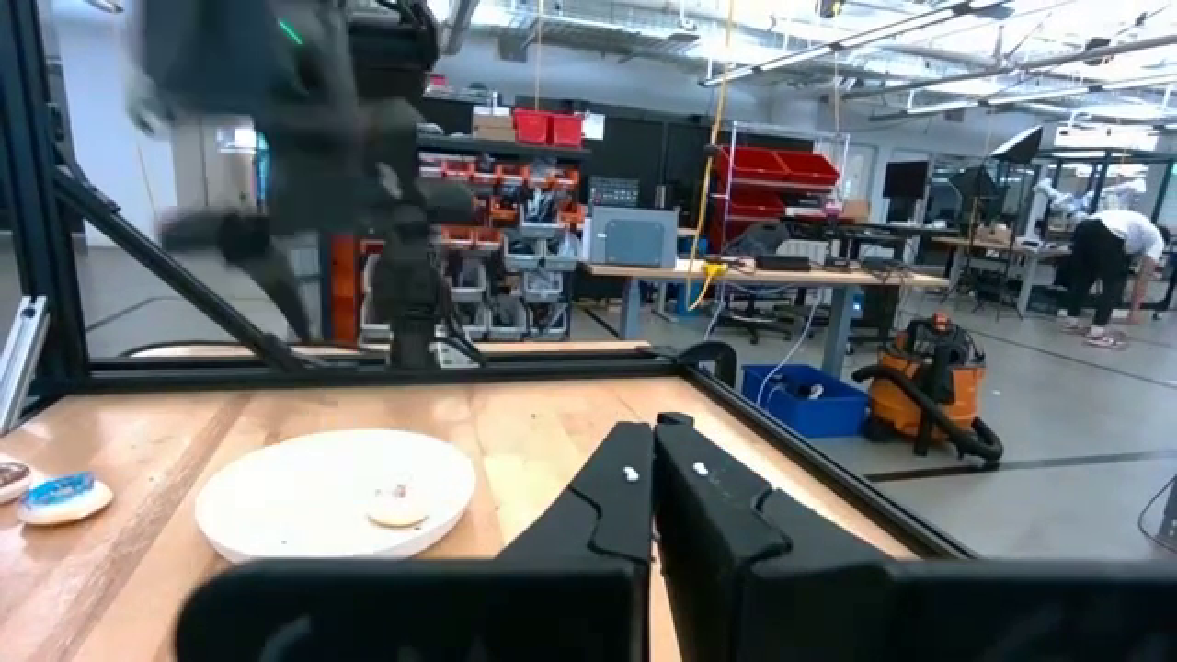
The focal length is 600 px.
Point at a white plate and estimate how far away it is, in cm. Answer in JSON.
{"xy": [284, 504], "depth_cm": 44.4}
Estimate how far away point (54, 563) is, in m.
0.38
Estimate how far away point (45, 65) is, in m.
0.59
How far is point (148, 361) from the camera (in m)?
0.72
